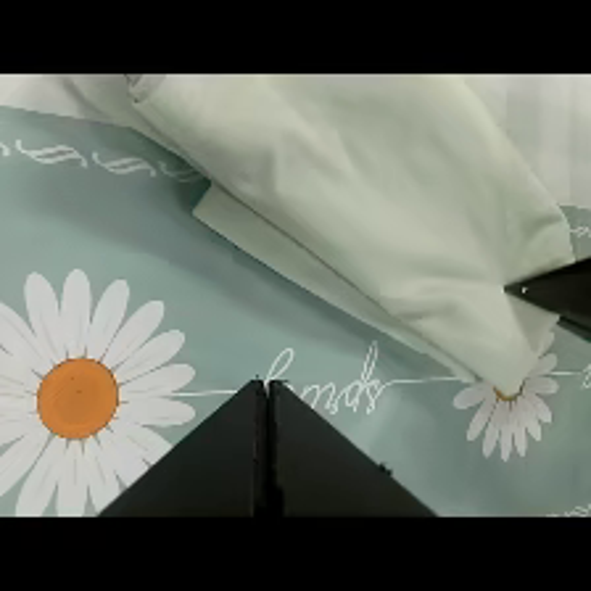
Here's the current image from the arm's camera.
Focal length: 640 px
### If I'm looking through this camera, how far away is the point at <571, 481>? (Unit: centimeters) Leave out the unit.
51.2

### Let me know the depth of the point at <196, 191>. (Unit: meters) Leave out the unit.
0.335

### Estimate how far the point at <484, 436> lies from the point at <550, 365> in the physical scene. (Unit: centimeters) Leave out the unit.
9.1

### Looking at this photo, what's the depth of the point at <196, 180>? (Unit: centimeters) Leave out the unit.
33.6

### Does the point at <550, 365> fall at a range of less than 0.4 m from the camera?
nope

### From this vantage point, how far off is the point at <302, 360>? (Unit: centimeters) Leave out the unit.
36.9

